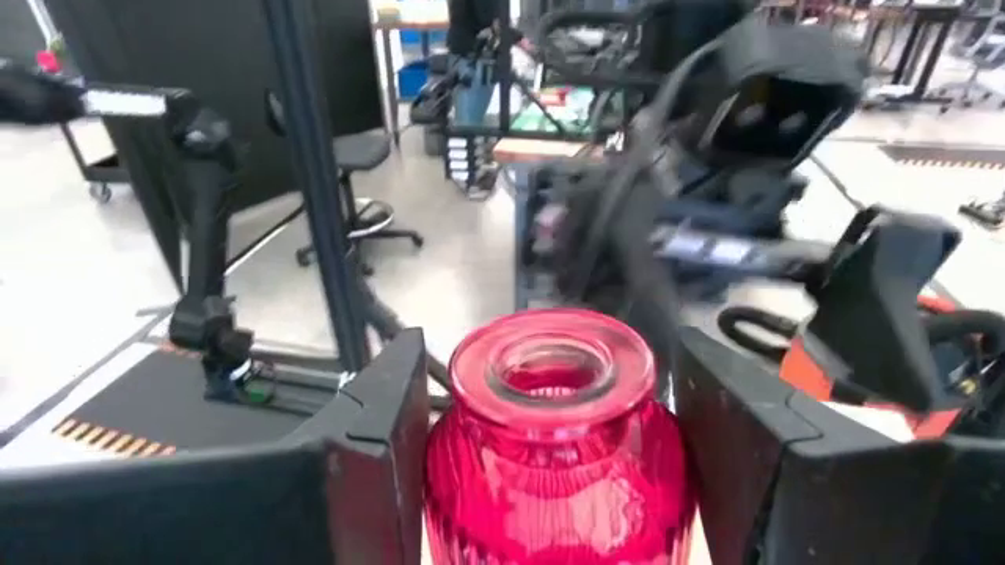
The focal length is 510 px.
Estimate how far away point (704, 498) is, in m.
0.094
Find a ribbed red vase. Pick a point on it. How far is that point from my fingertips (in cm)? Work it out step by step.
Where the fingertips would meet: at (549, 364), depth ≈ 10.9 cm
Ribbed red vase: at (553, 455), depth ≈ 7.6 cm
Forward = object depth - fingertip depth = 7.6 - 10.9 = -3.3 cm
Right of the fingertips ≈ -0.3 cm
Down from the fingertips ≈ 0.8 cm
Total distance = √(forward² + right² + down²) = √((-3.3)² + (-0.3)² + 0.8²) = 3.4 cm
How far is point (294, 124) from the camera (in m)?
0.510
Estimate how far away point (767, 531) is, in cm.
7.5
